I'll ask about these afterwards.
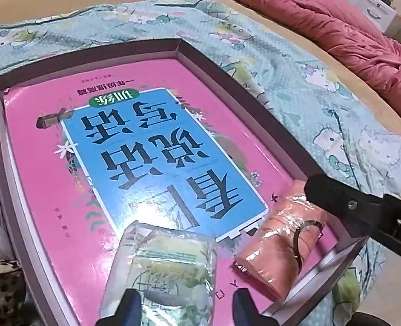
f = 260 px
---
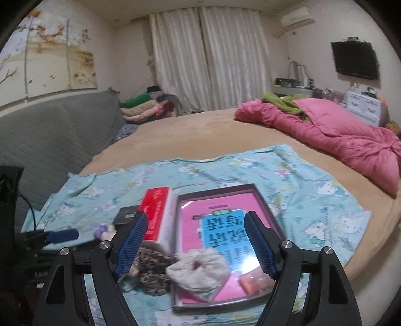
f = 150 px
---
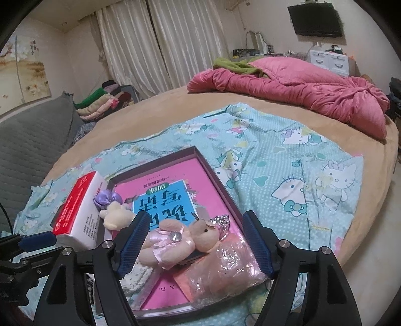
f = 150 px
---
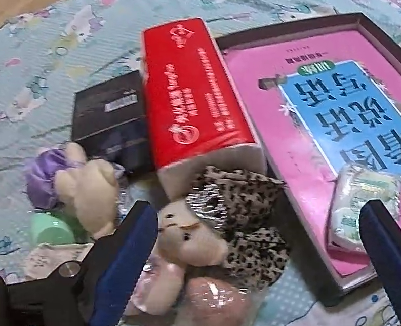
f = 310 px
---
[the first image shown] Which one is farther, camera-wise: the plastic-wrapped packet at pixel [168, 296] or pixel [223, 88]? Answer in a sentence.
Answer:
Pixel [223, 88] is more distant.
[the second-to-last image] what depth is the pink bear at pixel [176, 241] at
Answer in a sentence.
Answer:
It's about 0.168 m away.
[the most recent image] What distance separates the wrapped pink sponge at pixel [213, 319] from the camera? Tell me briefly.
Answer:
0.186 m, roughly.
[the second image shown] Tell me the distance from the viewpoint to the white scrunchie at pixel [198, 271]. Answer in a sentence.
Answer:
I'd say 0.225 m.
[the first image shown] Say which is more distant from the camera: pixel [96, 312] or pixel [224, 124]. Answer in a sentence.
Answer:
Pixel [224, 124], it's more distant.
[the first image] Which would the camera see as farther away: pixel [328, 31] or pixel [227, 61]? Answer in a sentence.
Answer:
Pixel [328, 31] is the farther one.
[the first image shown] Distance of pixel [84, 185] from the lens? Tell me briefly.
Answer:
0.172 m, roughly.
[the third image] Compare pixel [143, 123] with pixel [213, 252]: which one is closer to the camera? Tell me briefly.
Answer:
Looks like pixel [213, 252].
